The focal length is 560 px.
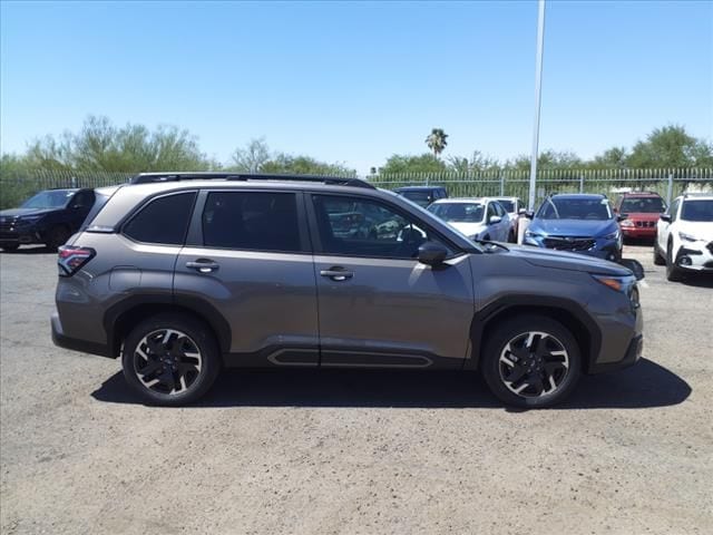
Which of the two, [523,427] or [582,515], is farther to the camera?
[523,427]

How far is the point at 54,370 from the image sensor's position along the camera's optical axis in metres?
5.60

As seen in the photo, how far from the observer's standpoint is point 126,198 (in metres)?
4.62

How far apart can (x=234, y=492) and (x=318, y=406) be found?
1.27 meters

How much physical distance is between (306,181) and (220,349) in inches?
60.8

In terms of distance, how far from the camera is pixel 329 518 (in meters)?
3.02

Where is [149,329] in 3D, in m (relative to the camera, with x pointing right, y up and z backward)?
(-1.64, -0.49, -4.44)

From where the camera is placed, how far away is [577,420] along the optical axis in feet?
13.6

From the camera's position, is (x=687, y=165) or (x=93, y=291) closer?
(x=93, y=291)

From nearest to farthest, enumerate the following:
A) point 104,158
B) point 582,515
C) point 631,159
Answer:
point 582,515
point 104,158
point 631,159

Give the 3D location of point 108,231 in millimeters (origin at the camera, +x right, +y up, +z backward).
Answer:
(-2015, 294, -4539)

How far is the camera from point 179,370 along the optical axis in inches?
177

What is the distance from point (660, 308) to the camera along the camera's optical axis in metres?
8.11

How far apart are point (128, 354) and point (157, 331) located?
0.32 m

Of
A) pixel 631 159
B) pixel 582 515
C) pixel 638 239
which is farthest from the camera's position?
pixel 631 159

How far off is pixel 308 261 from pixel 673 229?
8.80 metres

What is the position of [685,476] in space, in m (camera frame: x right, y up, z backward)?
(1.99, -1.27, -3.38)

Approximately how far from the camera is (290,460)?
11.9 ft

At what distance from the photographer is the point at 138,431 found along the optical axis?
13.5 ft

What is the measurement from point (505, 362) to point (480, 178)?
21803 mm

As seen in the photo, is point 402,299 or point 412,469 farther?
point 402,299

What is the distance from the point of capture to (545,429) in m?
4.00

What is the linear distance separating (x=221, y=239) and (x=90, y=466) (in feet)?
6.09
